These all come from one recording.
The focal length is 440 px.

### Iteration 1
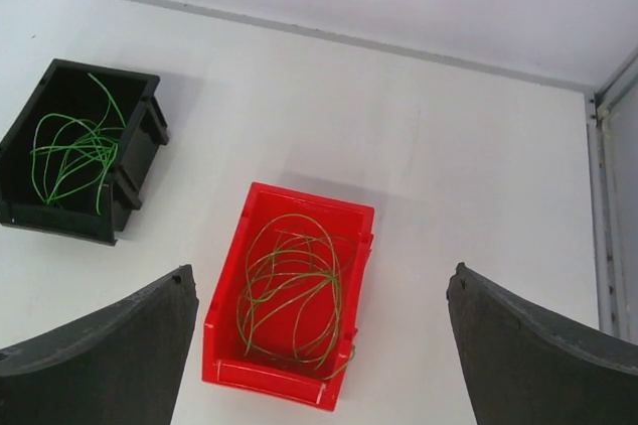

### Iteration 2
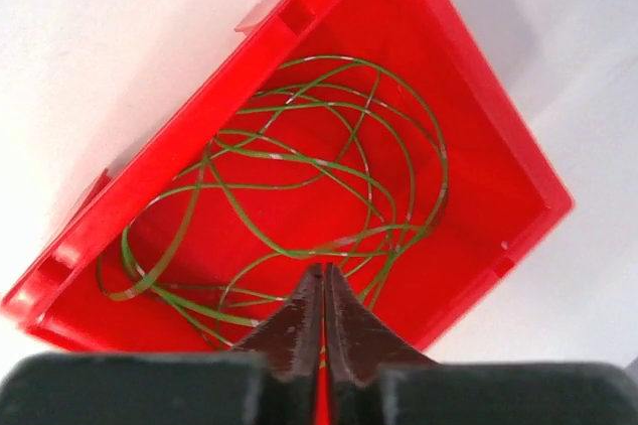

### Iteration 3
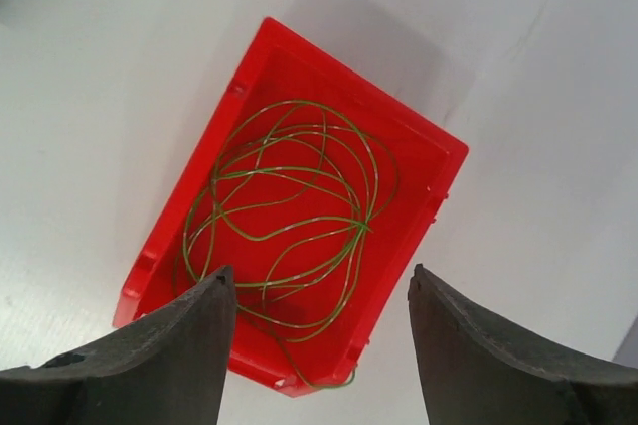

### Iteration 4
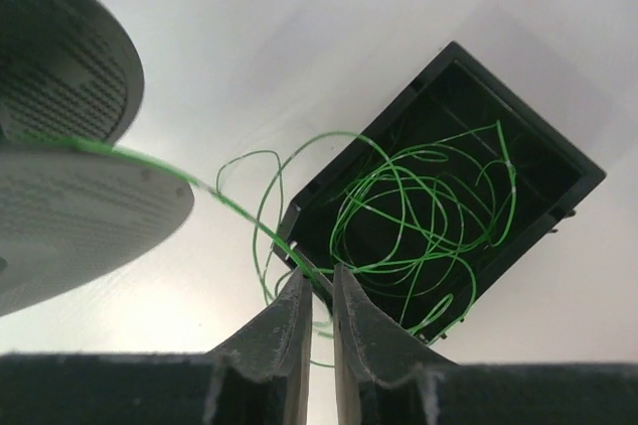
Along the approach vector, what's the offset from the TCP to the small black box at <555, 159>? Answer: 10.7 cm
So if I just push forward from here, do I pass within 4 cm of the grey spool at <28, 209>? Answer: No
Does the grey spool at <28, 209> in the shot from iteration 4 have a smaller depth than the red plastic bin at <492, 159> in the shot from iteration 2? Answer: Yes
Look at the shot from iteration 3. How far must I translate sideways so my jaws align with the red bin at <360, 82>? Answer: Right 1.7 cm
